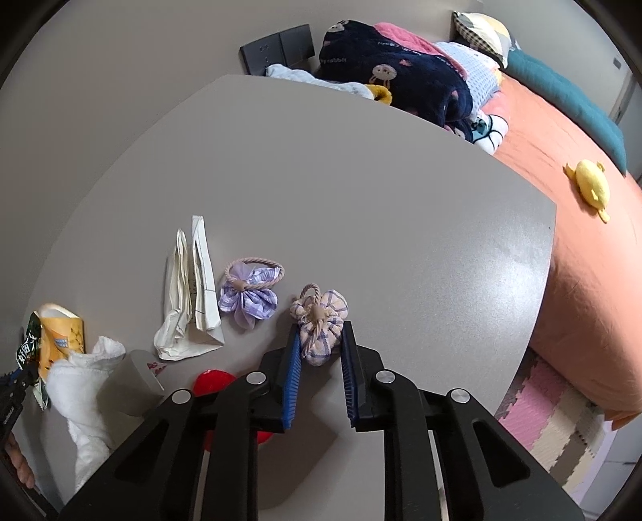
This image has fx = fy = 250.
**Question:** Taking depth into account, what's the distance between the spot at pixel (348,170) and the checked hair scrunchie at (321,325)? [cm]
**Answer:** Approx. 12 centimeters

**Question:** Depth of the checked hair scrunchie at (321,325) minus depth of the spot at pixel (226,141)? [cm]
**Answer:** Approx. -10 centimeters

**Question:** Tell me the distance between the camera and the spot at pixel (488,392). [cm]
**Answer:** Approx. 11 centimeters

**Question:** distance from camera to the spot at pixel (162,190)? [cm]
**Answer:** Approx. 19 centimeters

